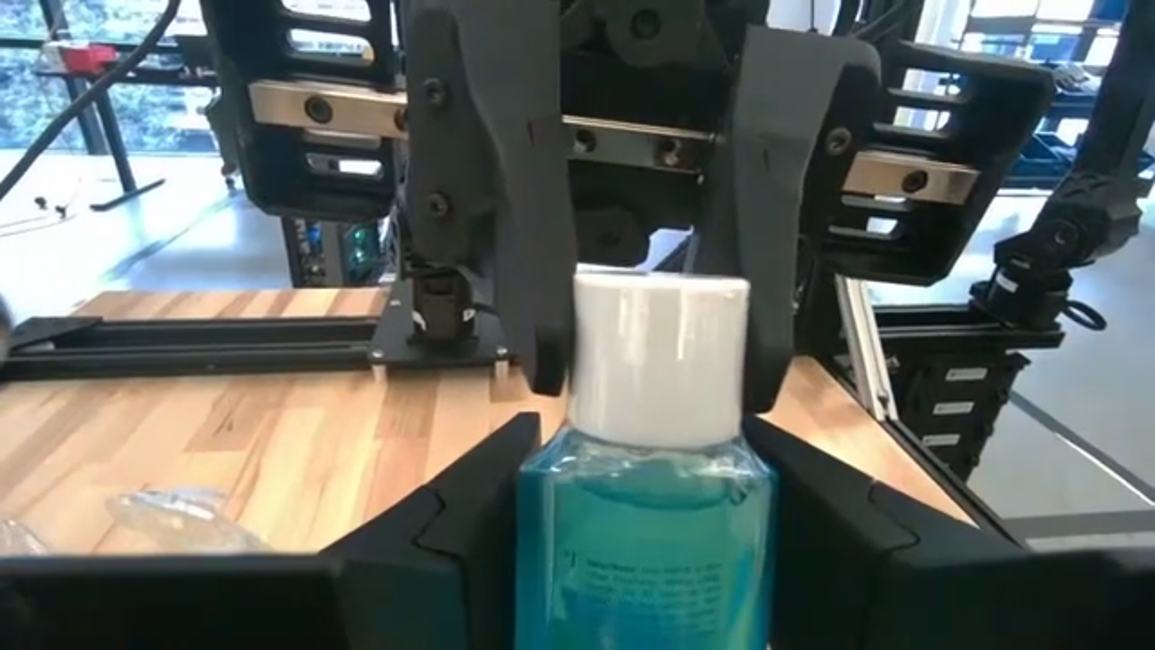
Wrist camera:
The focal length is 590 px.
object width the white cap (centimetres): 2.2
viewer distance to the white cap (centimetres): 7.3
